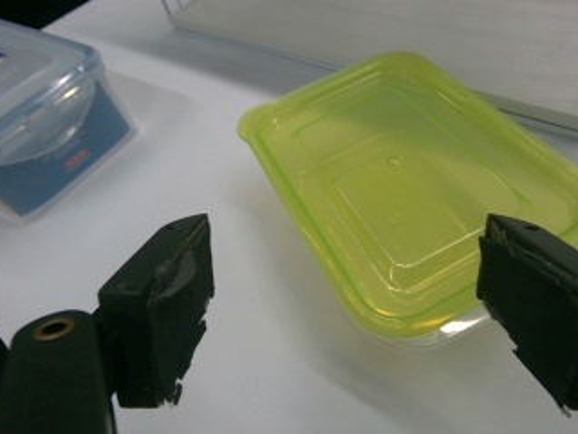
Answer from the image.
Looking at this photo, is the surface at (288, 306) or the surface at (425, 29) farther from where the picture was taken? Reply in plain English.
Given the surface at (288, 306) and the surface at (425, 29), the farther one from the lens is the surface at (425, 29).
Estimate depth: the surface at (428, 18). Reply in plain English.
Measured from the camera, the surface at (428, 18) is 11.9 inches away.
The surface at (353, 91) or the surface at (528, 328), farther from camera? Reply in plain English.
Between the surface at (528, 328) and the surface at (353, 91), the one that lies farther from the camera is the surface at (353, 91).
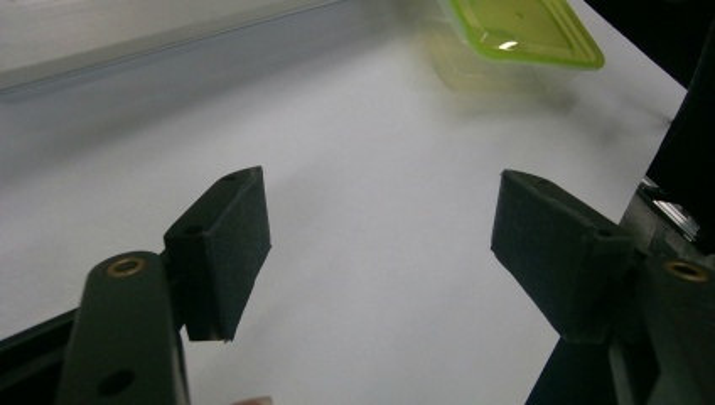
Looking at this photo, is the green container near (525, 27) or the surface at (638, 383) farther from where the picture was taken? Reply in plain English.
Given the green container near (525, 27) and the surface at (638, 383), the farther one from the lens is the green container near (525, 27).
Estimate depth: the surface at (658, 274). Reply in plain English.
Measured from the camera, the surface at (658, 274) is 2.7 inches away.
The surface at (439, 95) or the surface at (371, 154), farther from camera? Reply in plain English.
Between the surface at (371, 154) and the surface at (439, 95), the one that lies farther from the camera is the surface at (439, 95).
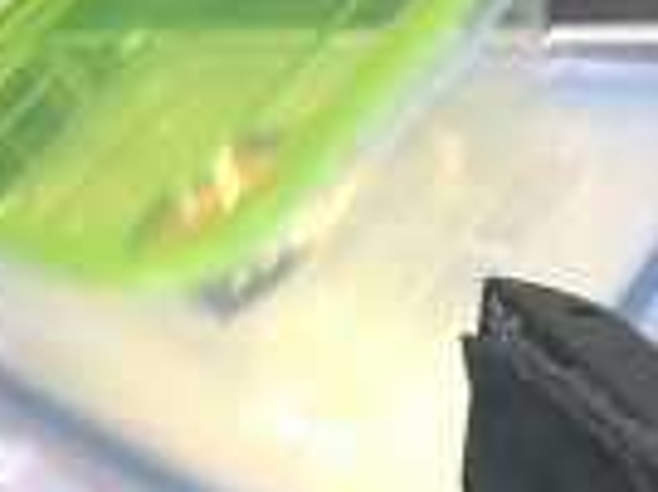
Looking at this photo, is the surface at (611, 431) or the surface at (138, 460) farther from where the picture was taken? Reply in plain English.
Given the surface at (611, 431) and the surface at (138, 460), the farther one from the lens is the surface at (138, 460).
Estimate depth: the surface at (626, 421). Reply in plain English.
Measured from the camera, the surface at (626, 421) is 3.3 inches away.
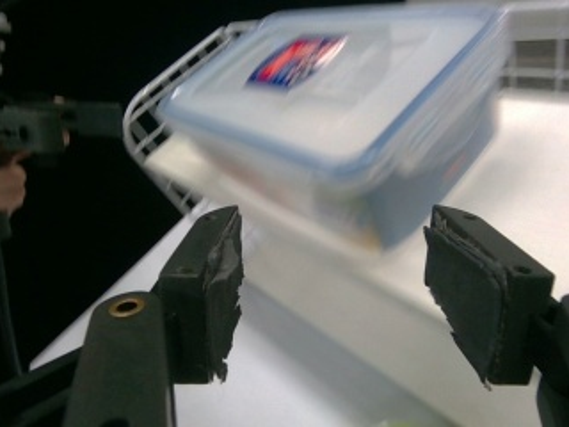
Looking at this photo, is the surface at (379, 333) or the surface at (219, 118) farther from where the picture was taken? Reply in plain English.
Given the surface at (379, 333) and the surface at (219, 118), the farther one from the lens is the surface at (379, 333).
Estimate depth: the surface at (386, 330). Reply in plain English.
Measured from the camera, the surface at (386, 330) is 14.2 inches away.
